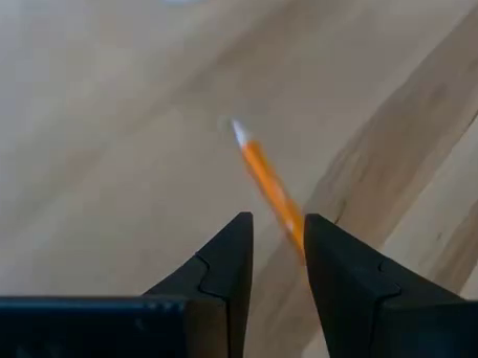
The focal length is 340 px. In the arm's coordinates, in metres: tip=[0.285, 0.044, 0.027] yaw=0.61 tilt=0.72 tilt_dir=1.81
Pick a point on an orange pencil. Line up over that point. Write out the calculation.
Orange pencil: at (266, 185)
Spot straight below the gripper: (254, 242)
Error right in the image ≈ 0.004 m
Error up in the image ≈ 0.024 m
Image right, in the arm's axes = (cos(yaw), sin(yaw)) = (cos(0.61), sin(0.61)) = (0.820, 0.573)
Image up, in the arm's axes = (-sin(yaw), cos(yaw)) = (-0.573, 0.820)
Move = error right × image right + error up × image up = 0.004 × (0.820, 0.573) + 0.024 × (-0.573, 0.820) = (-0.010, 0.022) m
Goal = tip + move = (0.285, 0.044) + (-0.010, 0.022) = (0.275, 0.066) m
Length of the move = √((-0.010)² + 0.022²) = 0.024 m
Lined up already (within 0.02 m)? 0.024 ≥ 0.02, so no
